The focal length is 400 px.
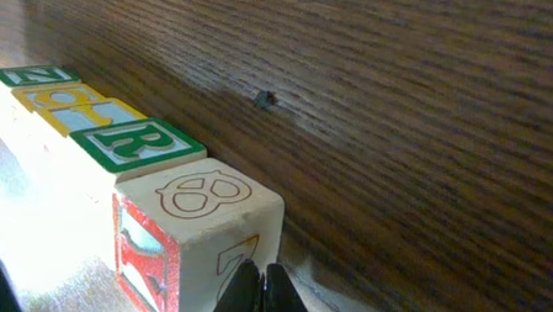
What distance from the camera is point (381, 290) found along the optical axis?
3.30 inches

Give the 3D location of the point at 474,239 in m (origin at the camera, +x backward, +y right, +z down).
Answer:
(-0.068, 0.033, 0.014)

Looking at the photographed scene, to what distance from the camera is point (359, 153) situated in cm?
8.0

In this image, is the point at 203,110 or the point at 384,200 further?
the point at 203,110

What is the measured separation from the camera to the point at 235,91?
0.101 metres

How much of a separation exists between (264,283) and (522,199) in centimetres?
5.2

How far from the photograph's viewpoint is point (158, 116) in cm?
13.1

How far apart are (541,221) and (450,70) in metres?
0.026

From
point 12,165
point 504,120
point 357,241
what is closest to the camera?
point 504,120

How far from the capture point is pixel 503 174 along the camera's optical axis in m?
0.062

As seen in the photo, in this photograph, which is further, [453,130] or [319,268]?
[319,268]

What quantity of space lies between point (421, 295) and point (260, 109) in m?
0.052

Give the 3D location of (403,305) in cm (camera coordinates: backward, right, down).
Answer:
(-8.1, 2.5, 2.9)

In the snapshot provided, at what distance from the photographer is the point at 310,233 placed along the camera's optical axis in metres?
0.094

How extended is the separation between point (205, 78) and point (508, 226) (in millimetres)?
78

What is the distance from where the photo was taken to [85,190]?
0.106m

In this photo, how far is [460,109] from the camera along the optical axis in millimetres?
64

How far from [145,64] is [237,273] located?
0.259 ft

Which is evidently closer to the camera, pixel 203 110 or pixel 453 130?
pixel 453 130

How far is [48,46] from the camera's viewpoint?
0.192 m

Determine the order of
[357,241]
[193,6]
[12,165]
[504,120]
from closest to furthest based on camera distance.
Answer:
[504,120]
[357,241]
[193,6]
[12,165]

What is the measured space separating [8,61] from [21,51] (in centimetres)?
3.6

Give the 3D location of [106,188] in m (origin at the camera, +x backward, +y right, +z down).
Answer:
(-0.096, -0.041, 0.008)
